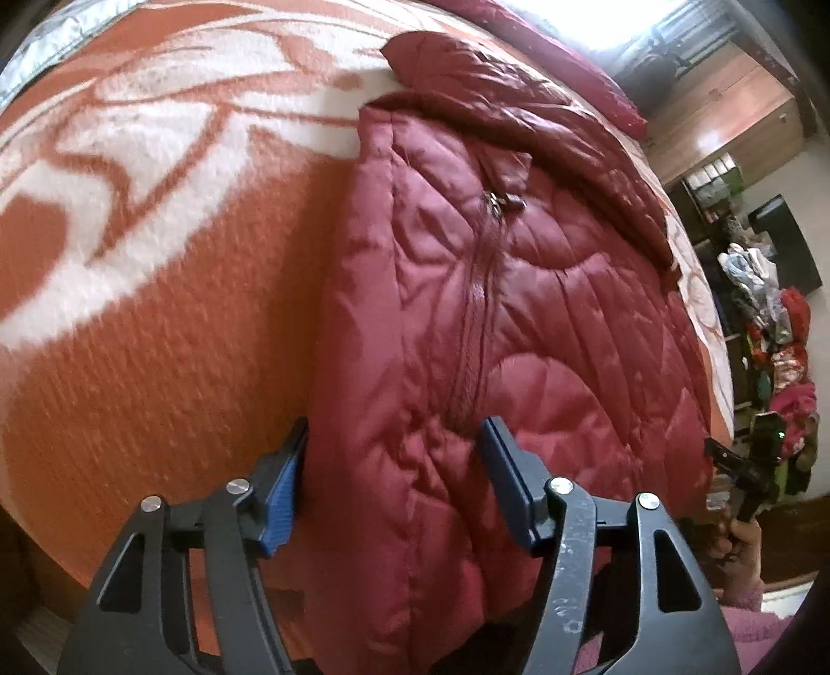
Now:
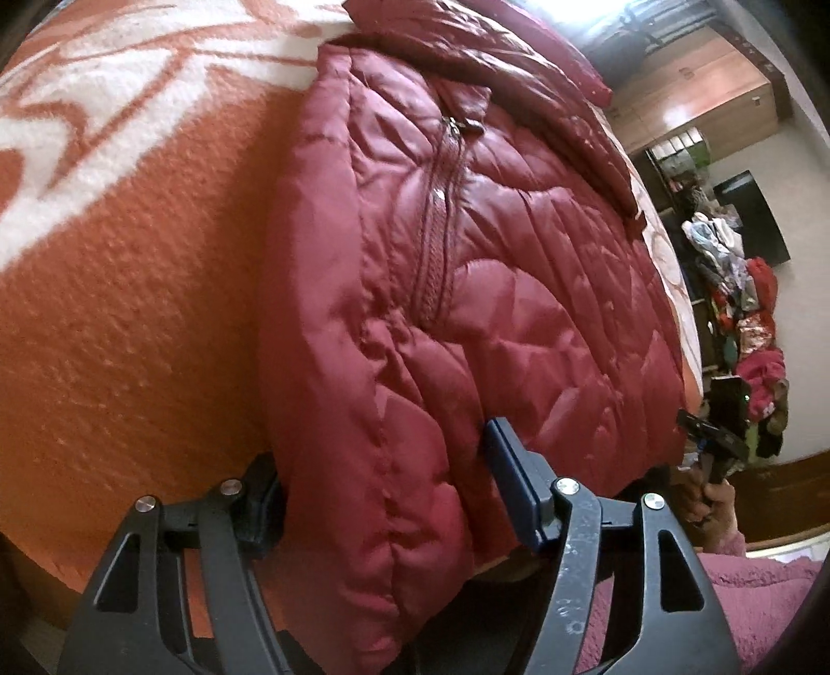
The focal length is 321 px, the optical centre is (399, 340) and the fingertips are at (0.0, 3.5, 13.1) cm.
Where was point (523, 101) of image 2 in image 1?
[562, 162]
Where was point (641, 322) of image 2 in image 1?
[670, 384]
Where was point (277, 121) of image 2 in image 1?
[321, 199]
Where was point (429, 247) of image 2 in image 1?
[466, 353]
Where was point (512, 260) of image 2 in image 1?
[545, 351]
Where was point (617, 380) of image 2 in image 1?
[639, 448]
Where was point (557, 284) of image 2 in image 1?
[586, 368]
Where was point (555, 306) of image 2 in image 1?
[582, 391]
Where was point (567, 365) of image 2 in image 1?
[588, 447]
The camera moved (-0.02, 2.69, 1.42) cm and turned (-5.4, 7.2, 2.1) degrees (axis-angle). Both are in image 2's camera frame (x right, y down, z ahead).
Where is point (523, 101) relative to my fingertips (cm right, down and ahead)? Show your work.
Match in image 1: (562, 162)
Lens distortion: too large to triangulate
Estimated depth ≈ 19.8 cm
Right of the camera ≈ 10.4 cm
Down from the camera ≈ -20.0 cm
From the fingertips = (right, down, depth) − fingertips = (10.4, -20.0, 19.8) − (0.0, 3.5, 13.1) = (10.4, -23.5, 6.7) cm
If I closed now, would that point be between the fingertips? no
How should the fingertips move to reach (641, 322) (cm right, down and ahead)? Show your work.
Match in image 1: (670, 384)
Lens distortion: too large to triangulate
Estimated depth ≈ 23.2 cm
Right of the camera ≈ 22.2 cm
Down from the camera ≈ -1.7 cm
From the fingertips = (right, down, depth) − fingertips = (22.2, -1.7, 23.2) − (0.0, 3.5, 13.1) = (22.2, -5.2, 10.1) cm
If I closed now, would that point be between the fingertips? no
